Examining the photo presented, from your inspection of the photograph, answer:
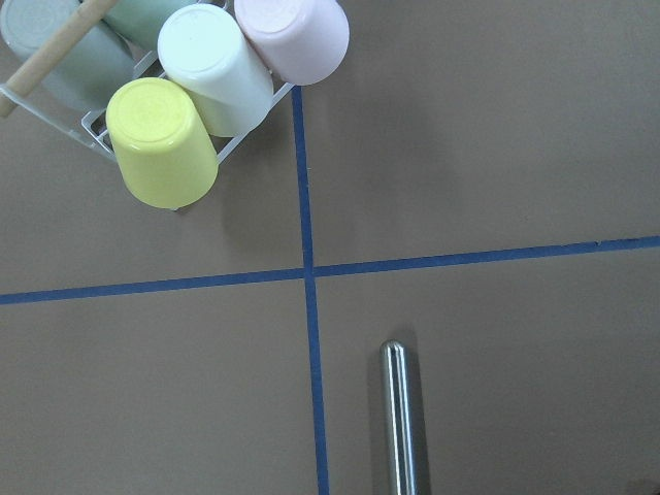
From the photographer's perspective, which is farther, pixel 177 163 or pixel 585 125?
pixel 585 125

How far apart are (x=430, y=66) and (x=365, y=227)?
0.561ft

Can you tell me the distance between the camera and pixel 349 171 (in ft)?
1.514

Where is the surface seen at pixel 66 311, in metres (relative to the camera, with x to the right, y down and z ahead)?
(-0.256, 0.060, 0.465)

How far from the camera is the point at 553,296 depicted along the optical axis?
434 mm

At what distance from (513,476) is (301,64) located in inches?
15.26

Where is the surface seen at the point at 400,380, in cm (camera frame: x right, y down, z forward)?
(6.1, 11.3, 41.9)

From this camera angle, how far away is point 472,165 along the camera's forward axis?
0.454m

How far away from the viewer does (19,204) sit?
482mm

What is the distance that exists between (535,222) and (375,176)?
15.3 centimetres

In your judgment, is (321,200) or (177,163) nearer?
(177,163)

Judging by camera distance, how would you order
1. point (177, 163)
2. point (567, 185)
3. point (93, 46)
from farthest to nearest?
1. point (567, 185)
2. point (93, 46)
3. point (177, 163)

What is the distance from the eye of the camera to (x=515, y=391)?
1.399 feet

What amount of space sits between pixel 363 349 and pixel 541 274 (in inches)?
6.93

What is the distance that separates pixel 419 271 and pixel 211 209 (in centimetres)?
20.8

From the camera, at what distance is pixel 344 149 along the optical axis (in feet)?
1.524

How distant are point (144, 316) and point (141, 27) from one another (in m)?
0.254

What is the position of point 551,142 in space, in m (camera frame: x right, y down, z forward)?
(0.207, -0.101, 0.451)

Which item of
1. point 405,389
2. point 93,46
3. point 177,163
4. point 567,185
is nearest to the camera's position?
point 177,163

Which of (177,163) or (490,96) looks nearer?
(177,163)

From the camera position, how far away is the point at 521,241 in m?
0.442

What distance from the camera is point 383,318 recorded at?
17.42 inches

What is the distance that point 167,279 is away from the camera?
0.461 m
